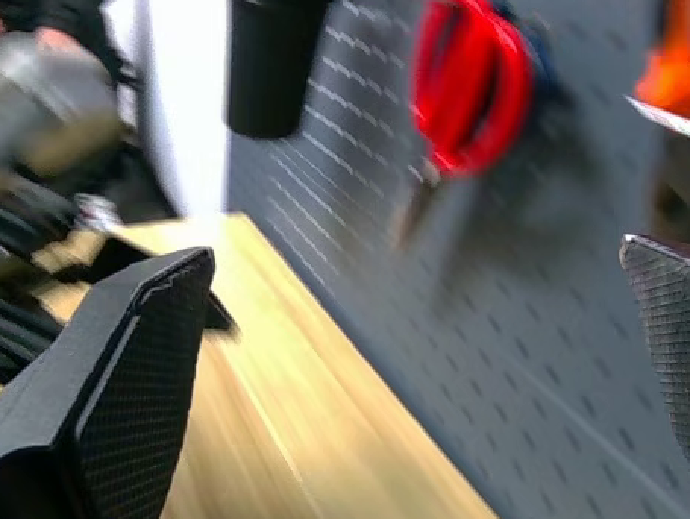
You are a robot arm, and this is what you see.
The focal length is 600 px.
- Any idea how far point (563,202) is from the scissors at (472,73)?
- It comes to 8.0cm.
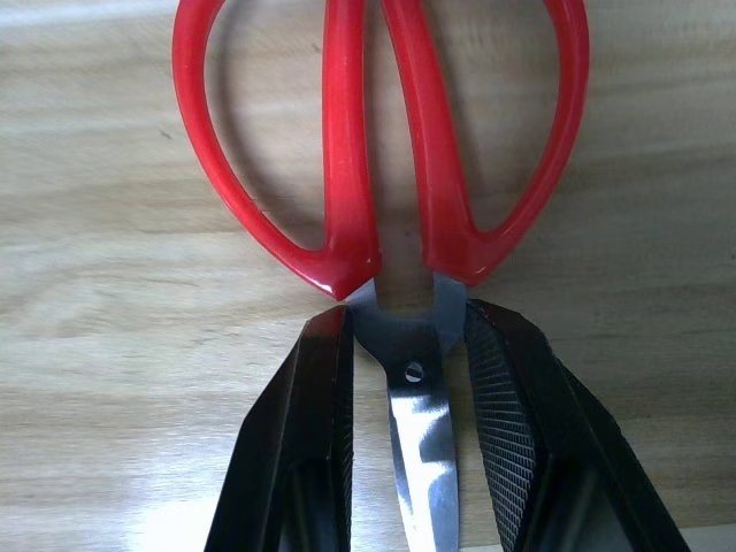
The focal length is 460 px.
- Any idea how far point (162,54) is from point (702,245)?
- It comes to 14.1cm.
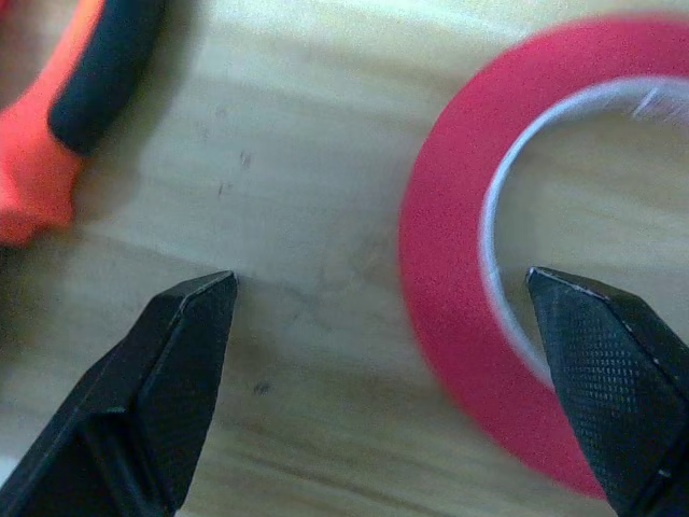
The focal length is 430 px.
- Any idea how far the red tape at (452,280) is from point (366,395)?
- It comes to 3.4cm.
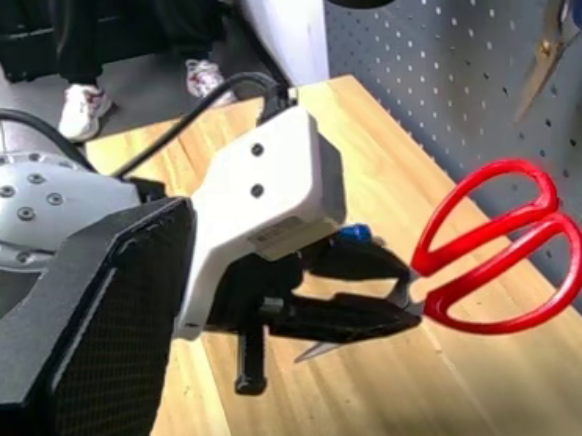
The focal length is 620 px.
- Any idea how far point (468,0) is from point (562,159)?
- It comes to 13.9cm.
